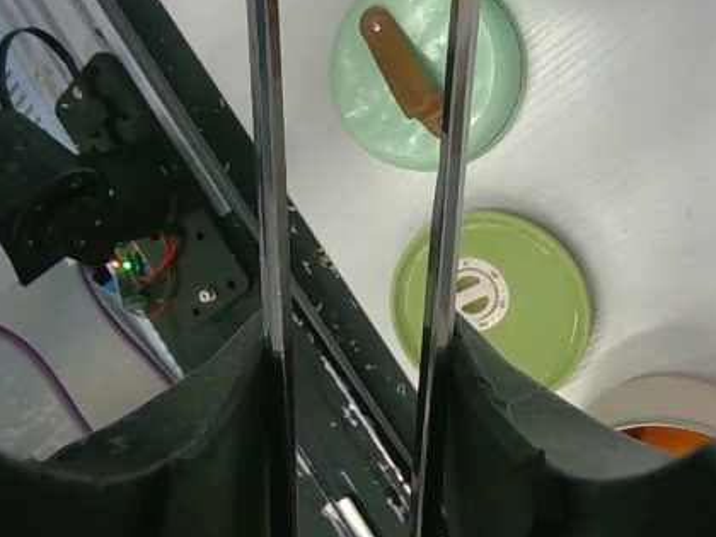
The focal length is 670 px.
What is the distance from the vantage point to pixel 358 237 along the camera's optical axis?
41.4cm

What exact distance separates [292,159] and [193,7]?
12.0 cm

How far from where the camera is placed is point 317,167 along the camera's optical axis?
41.6 cm

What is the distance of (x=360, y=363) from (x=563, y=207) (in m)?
0.17

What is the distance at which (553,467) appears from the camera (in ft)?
0.21

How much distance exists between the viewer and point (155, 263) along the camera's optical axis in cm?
47.3

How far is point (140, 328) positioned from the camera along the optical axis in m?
0.51

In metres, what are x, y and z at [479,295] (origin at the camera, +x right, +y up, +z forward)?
(0.069, -0.015, 0.376)

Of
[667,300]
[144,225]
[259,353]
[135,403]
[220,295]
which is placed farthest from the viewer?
[135,403]

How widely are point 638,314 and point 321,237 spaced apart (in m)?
0.19

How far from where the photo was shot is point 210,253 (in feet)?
1.49

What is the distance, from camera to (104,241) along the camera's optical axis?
39.4cm

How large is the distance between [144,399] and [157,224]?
16.2 cm

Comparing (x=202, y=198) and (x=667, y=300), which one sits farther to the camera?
(x=202, y=198)

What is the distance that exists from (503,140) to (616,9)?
0.09m

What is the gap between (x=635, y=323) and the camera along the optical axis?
354mm

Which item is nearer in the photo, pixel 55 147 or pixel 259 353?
pixel 259 353

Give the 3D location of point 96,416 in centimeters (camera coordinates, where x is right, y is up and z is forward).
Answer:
(-21.6, -12.2, 55.7)

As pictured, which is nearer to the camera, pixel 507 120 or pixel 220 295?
pixel 507 120

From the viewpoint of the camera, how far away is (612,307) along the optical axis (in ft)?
1.17

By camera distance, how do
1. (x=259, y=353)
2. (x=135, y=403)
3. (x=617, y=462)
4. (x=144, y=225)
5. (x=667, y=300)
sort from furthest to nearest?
(x=135, y=403)
(x=144, y=225)
(x=667, y=300)
(x=259, y=353)
(x=617, y=462)

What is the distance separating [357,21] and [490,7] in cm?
7.3

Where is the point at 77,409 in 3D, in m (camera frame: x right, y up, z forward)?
(-0.235, -0.118, 0.563)
